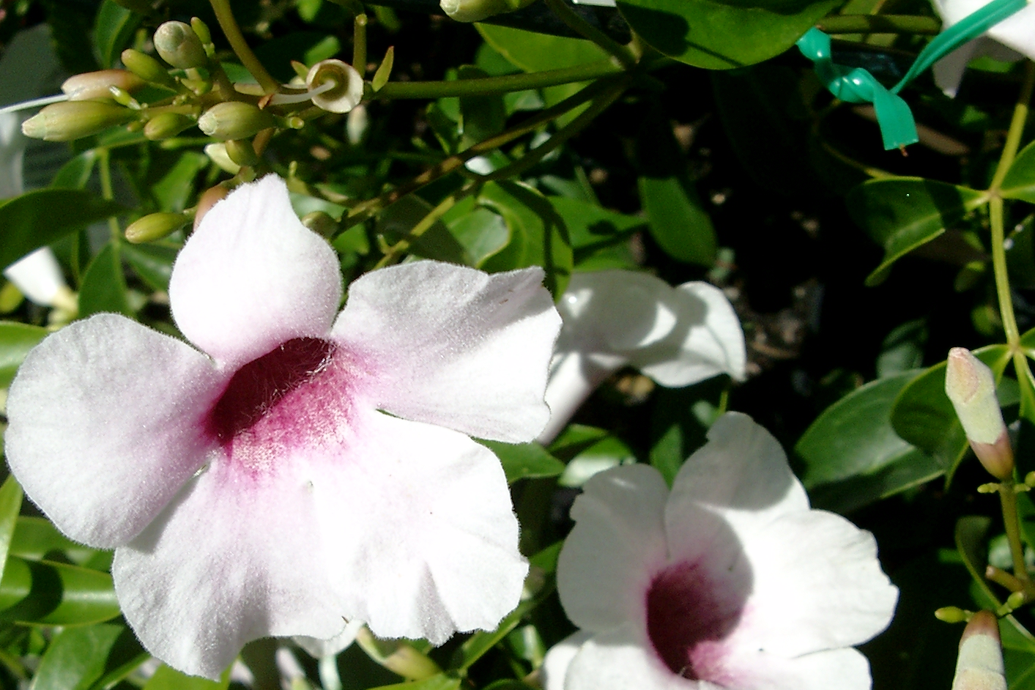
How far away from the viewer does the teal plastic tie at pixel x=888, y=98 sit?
0.143 meters

